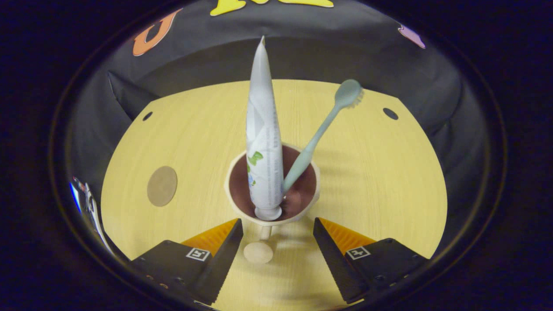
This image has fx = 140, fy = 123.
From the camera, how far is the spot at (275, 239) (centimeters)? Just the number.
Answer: 16.1
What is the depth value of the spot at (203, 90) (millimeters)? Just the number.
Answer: 397
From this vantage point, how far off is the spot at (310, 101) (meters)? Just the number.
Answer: 0.315
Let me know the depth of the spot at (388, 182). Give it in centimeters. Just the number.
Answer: 19.1
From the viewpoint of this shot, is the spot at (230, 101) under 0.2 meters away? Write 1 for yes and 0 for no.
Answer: 0
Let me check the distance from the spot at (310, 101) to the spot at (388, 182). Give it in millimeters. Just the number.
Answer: 266
